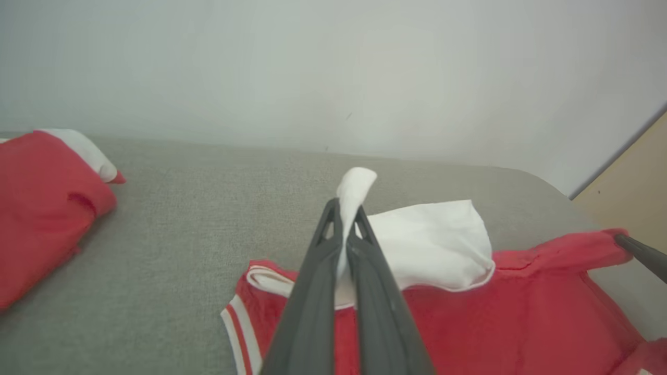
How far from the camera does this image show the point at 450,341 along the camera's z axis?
8.35 inches

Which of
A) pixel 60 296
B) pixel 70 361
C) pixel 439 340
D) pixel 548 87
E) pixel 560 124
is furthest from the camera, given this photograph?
pixel 560 124

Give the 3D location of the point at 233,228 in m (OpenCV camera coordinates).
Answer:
(-0.094, 0.028, 0.236)

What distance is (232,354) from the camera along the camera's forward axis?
6.24 inches

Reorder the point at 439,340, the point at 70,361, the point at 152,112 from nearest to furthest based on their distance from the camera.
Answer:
the point at 70,361 → the point at 439,340 → the point at 152,112

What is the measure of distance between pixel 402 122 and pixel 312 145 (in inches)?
8.49

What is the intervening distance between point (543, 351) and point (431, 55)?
0.510 meters

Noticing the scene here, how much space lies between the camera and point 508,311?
250mm

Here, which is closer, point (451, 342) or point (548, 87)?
point (451, 342)

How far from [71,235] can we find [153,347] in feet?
0.307

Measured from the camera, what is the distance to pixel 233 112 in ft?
1.475

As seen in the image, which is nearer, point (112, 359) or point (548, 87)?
point (112, 359)

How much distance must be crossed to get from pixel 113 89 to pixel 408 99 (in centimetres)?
53.3

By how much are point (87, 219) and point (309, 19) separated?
401mm

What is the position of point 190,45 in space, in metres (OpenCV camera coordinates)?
(-0.214, -0.231, 0.368)

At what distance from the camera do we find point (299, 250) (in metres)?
0.239

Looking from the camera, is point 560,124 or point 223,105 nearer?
point 223,105

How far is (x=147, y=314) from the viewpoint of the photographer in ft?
0.525

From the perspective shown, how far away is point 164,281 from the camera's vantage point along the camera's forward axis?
0.179 metres

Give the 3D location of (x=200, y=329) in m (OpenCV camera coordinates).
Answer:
(-0.088, 0.087, 0.164)

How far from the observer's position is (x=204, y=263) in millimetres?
199

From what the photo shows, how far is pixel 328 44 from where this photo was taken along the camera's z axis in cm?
42.8

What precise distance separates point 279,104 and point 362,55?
17.6cm
